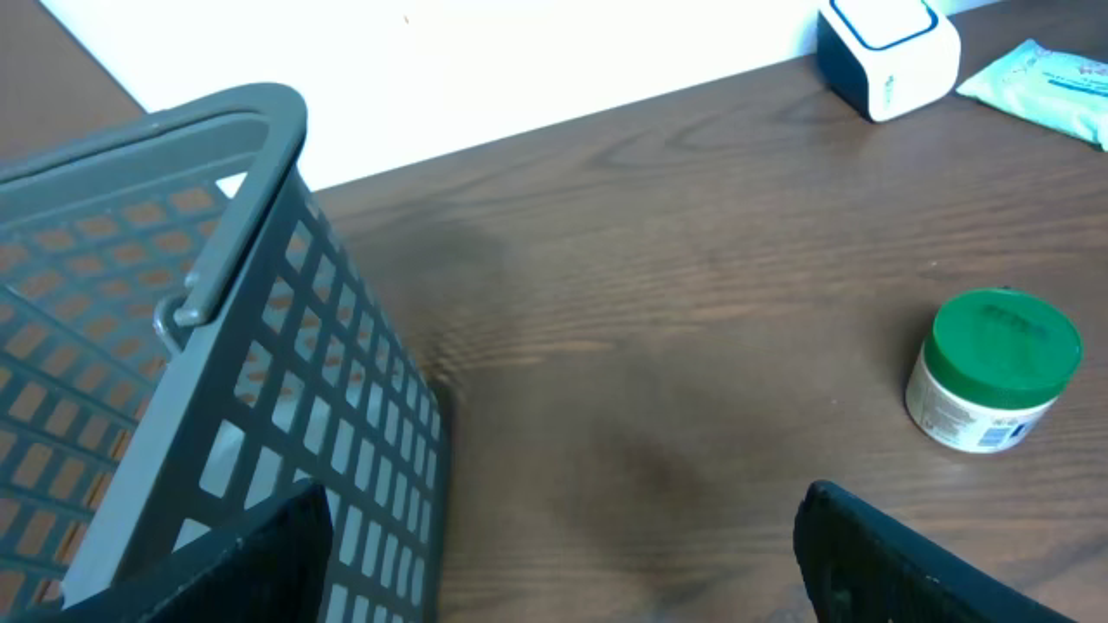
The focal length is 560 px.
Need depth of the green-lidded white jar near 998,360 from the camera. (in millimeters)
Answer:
294 mm
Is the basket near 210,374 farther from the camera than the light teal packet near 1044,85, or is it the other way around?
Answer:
The light teal packet
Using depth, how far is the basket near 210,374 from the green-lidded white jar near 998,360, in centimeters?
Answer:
36.3 cm
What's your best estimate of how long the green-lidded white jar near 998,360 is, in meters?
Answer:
0.098 m
